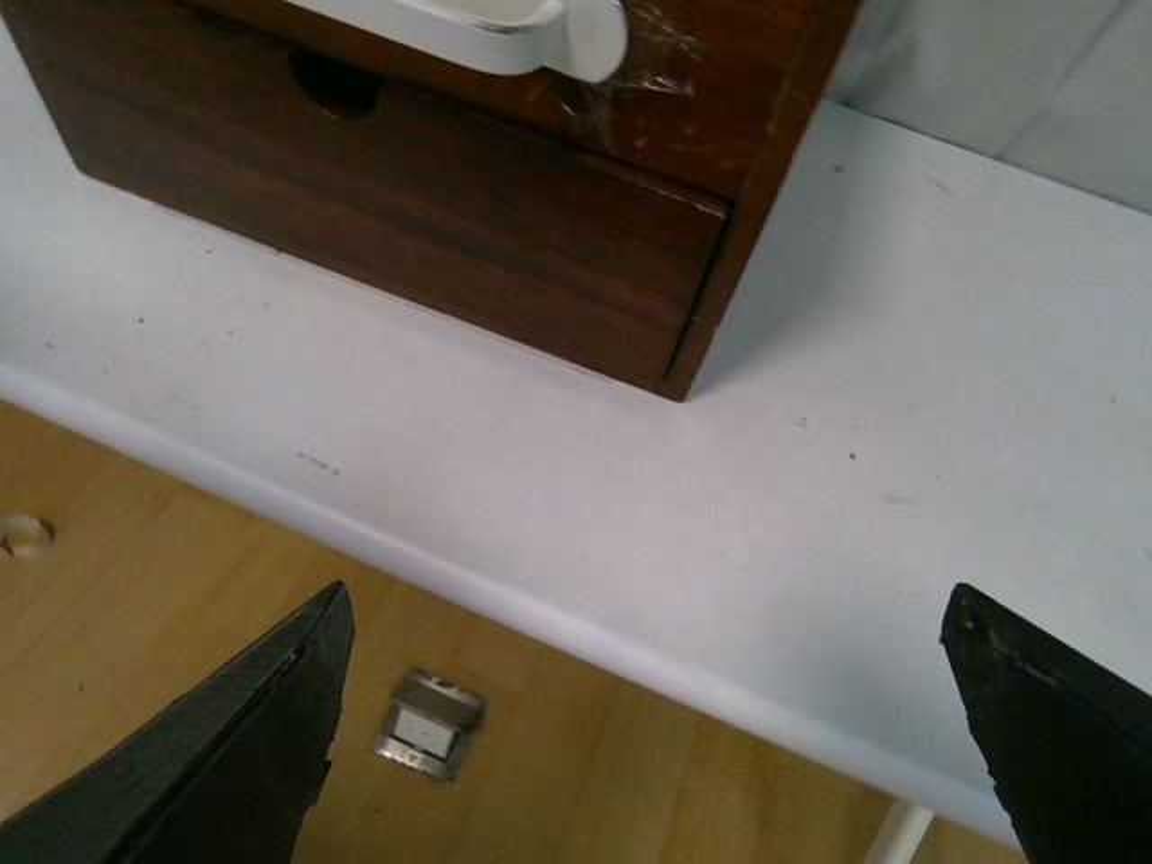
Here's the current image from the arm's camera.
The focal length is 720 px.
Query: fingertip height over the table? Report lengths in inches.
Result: 7.0 in
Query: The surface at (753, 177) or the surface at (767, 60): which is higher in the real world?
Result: the surface at (767, 60)
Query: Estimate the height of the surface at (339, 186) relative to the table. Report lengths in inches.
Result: 2.5 in
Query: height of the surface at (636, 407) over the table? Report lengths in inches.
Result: 0.0 in
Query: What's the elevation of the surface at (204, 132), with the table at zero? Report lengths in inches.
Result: 2.5 in
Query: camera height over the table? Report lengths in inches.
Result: 10.7 in
